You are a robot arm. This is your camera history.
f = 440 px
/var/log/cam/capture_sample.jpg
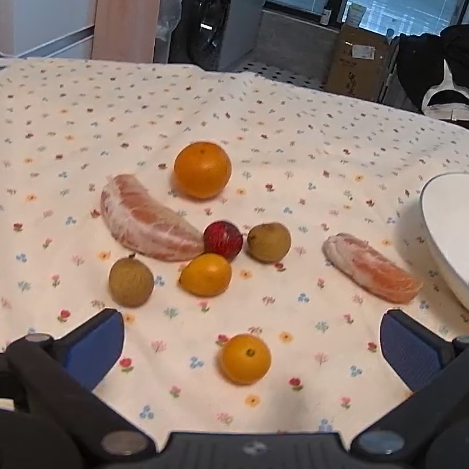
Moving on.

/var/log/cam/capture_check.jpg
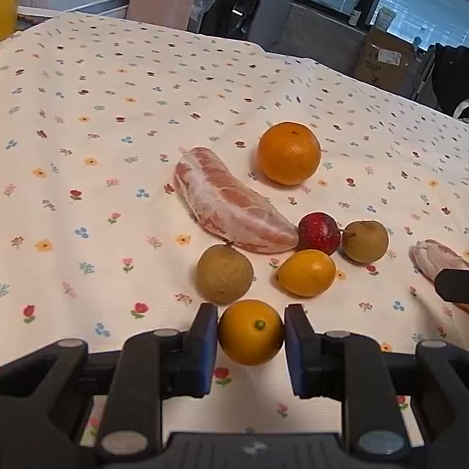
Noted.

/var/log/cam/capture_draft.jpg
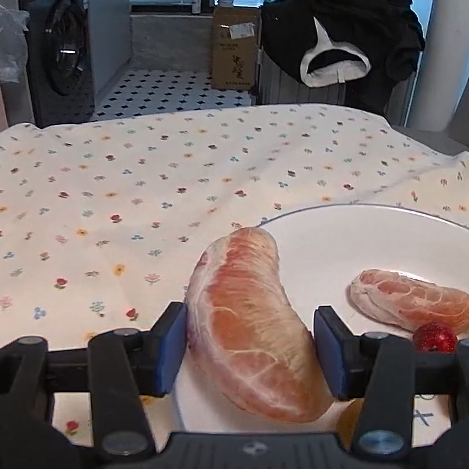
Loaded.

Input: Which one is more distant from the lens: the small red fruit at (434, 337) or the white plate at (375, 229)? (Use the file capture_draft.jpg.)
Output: white plate
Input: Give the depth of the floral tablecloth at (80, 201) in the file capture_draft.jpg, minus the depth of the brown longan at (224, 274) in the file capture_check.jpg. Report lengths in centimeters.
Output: 10.5
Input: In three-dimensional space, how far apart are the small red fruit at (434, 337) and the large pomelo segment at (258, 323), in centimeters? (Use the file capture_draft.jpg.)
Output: 10.6
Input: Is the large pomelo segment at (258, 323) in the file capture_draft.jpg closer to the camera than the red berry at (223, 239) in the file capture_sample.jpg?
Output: yes
